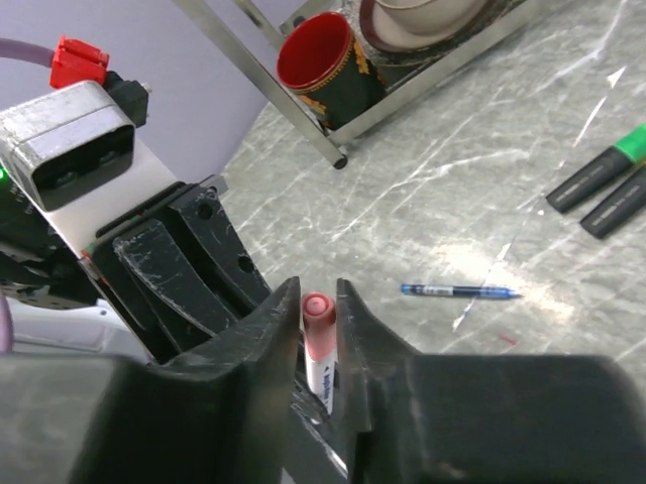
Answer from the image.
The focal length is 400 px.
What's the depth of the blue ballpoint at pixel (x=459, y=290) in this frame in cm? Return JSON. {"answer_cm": 39.9}
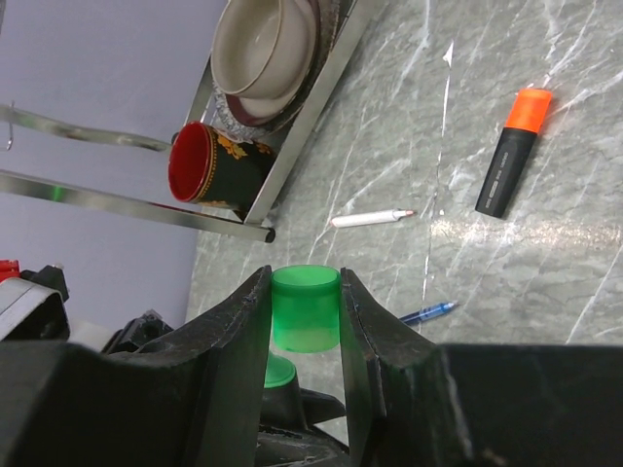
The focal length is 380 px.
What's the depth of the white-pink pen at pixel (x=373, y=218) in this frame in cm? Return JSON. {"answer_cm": 41.7}
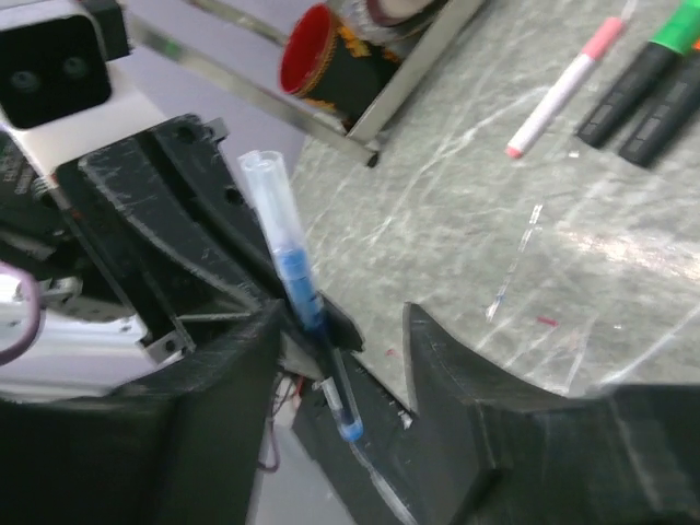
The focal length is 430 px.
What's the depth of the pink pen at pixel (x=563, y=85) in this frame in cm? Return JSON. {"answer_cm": 34.6}
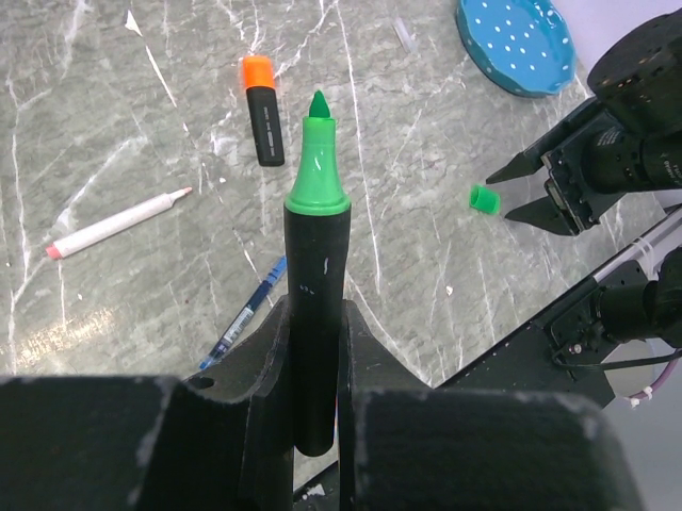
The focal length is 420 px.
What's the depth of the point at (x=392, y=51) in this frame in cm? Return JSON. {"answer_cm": 47.9}
